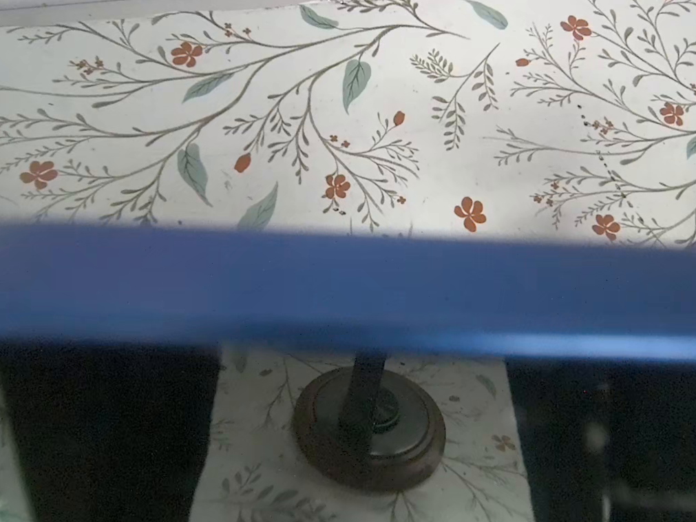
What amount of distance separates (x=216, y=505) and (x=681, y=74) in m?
0.315

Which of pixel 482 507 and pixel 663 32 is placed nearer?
pixel 482 507

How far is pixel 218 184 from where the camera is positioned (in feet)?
0.732

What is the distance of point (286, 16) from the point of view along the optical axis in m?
0.252

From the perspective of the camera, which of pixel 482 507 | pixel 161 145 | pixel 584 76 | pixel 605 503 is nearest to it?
pixel 605 503

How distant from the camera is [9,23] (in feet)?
0.819

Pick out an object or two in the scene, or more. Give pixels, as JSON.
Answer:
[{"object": "blue phone", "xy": [388, 298]}]

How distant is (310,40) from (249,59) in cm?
3.5

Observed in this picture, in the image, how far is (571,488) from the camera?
0.074 meters

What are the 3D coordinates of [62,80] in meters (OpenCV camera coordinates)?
(-0.144, -0.086, 0.235)

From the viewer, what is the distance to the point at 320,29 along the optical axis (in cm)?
25.1

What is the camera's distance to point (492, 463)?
195 mm

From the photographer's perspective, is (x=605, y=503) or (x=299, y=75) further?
(x=299, y=75)

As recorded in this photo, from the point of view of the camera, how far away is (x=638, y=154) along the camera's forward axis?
23.6 centimetres

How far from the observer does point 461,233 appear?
0.220 metres

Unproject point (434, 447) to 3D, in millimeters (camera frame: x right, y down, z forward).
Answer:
(35, 70, 194)

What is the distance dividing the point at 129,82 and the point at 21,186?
0.068 meters

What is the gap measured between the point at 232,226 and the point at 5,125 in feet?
0.396
